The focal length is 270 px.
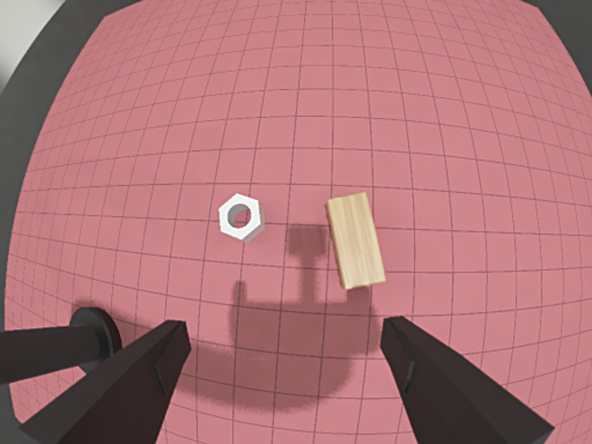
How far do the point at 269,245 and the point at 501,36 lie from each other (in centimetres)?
50.5

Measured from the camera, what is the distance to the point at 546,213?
0.755ft

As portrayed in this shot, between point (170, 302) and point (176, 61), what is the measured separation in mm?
346

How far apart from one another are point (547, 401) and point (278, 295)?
14.01 inches

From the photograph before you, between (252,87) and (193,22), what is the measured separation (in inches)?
9.04

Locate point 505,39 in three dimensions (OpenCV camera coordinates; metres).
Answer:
(0.356, -0.309, 0.295)

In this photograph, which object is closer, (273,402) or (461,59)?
(273,402)

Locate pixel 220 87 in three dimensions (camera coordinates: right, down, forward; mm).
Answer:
(-98, -175, 318)

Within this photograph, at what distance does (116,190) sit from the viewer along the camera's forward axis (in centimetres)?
30.2

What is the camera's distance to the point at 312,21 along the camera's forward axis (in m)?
0.333

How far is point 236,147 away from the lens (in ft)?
0.958

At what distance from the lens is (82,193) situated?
31.1 centimetres

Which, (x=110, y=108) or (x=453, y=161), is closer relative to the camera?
(x=453, y=161)

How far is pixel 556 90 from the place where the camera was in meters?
0.264

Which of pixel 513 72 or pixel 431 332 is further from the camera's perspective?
pixel 513 72

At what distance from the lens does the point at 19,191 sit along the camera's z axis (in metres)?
1.297

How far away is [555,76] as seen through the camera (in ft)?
0.884
